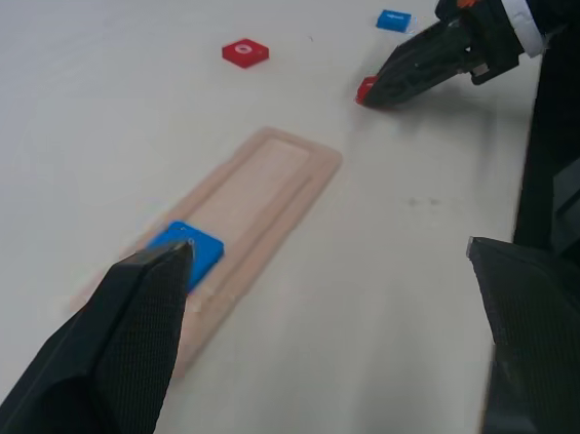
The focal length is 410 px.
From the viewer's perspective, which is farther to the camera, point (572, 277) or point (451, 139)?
point (451, 139)

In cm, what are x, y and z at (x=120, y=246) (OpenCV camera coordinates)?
(-9.3, 1.6, 22.7)

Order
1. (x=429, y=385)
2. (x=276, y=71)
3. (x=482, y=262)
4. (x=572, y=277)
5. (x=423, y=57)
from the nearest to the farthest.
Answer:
1. (x=572, y=277)
2. (x=482, y=262)
3. (x=429, y=385)
4. (x=423, y=57)
5. (x=276, y=71)

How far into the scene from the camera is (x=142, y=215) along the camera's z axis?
0.244 meters

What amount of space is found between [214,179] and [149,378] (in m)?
0.199

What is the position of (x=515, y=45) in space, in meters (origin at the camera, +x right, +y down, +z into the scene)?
(0.147, -0.112, 0.260)

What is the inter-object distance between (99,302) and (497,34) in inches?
11.24

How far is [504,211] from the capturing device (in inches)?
10.18

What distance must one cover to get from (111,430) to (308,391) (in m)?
0.123

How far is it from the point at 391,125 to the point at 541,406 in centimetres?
26.9

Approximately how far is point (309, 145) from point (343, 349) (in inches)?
6.19

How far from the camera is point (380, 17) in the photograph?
0.454m

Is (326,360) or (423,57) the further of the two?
(423,57)

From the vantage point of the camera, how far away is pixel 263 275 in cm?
21.7

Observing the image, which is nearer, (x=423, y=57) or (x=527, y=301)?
(x=527, y=301)

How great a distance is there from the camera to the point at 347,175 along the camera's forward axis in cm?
27.6

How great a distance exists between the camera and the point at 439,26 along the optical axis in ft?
0.924

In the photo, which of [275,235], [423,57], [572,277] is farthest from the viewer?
[423,57]

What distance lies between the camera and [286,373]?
0.179m

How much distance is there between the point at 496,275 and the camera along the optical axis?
0.300 ft

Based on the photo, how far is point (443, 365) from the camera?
0.186 metres

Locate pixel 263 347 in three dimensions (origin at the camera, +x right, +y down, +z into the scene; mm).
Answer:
(-12, 59, 188)
